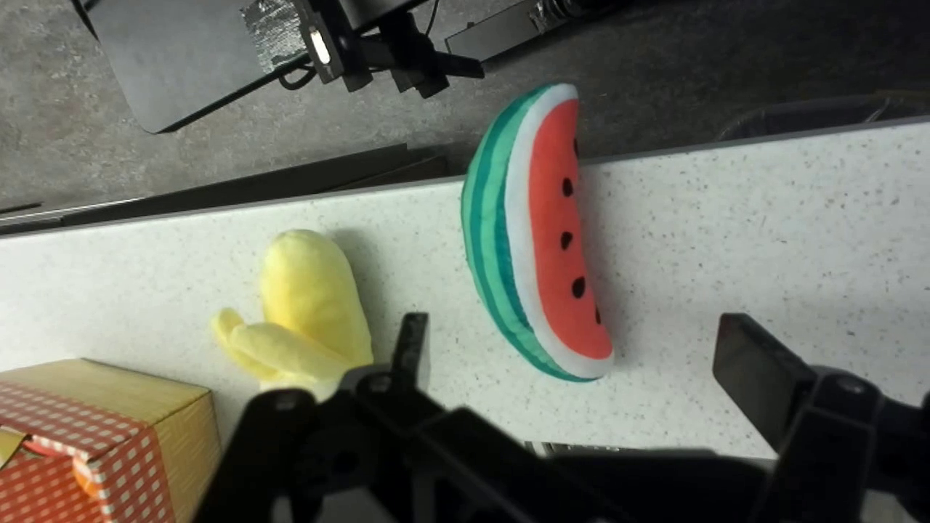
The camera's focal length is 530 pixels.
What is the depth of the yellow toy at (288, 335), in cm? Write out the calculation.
True size: about 7.4 cm
Edges: (251, 375), (352, 270)
Size in the image = sqrt((352 - 251)^2 + (375 - 270)^2) = 146 px
Distance = focal length * true size / size in the image = 530 * 7.4 / 146 = 26.9 cm
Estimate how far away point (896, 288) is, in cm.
21.4
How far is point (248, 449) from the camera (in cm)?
9.5
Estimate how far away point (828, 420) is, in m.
0.095
